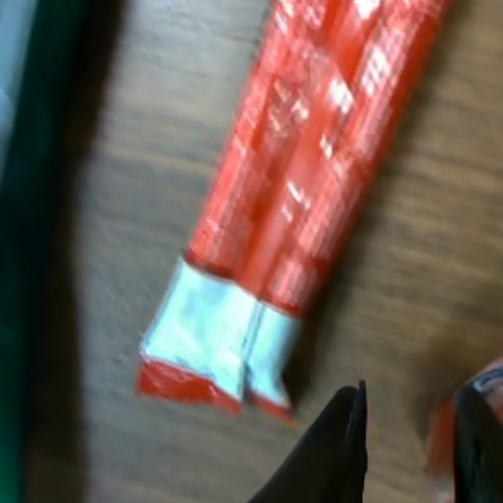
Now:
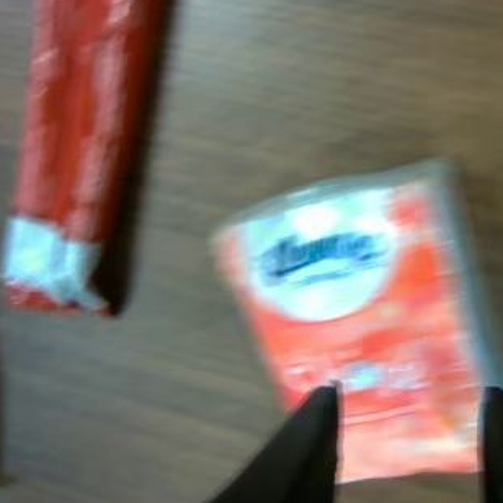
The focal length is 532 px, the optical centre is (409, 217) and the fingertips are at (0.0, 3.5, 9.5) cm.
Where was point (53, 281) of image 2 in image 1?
[227, 367]
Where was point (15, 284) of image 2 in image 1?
[164, 366]
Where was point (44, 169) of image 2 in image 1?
[248, 198]
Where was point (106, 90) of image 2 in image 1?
[368, 94]
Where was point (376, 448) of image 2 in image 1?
out of view
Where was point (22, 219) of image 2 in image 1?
[197, 271]
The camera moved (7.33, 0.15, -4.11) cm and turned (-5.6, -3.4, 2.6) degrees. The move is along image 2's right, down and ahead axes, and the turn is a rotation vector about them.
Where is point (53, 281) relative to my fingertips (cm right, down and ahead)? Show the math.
Same point in image 1: (227, 367)
Lens distortion: small
With the camera's turn undone = (227, 367) rotated by (5.6, 3.4, -2.6) degrees = (271, 317)
Shift in x = 271 - 53 = 218 px
Pixels from centre = 271 - 409 = -138 px
Depth = (focal length × move right - pixels from centre × move ahead) / shift = (532 × 7.33 - (-138) × (-4.11)) / 218 = (3899.56 - 567.18) / 218 = 3332.38 / 218 = 15.3 cm
Right of the camera ≈ -10.4 cm
Down from the camera ≈ 1.9 cm
Offset = (right, down, depth) - fingertips = (-10.4, 1.9, 15.3) - (0.0, 3.5, 9.5) = (-10.4, -1.6, 5.8) cm
Is that point where the fingertips would close? no
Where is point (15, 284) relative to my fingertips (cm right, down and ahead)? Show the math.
Same point in image 1: (164, 366)
Lens distortion: small
With the camera's turn undone = (164, 366) rotated by (5.6, 3.4, -2.6) degrees = (212, 318)
Shift in x = 212 - 15 = 197 px
Pixels from centre = 212 - 409 = -197 px
Depth = (focal length × move right - pixels from centre × move ahead) / shift = (532 × 7.33 - (-197) × (-4.11)) / 197 = (3899.56 - 809.67) / 197 = 3089.89 / 197 = 15.7 cm
Right of the camera ≈ -11.8 cm
Down from the camera ≈ 2.0 cm
Offset = (right, down, depth) - fingertips = (-11.8, 2.0, 15.7) - (0.0, 3.5, 9.5) = (-11.8, -1.5, 6.2) cm
Is that point where the fingertips would close? no
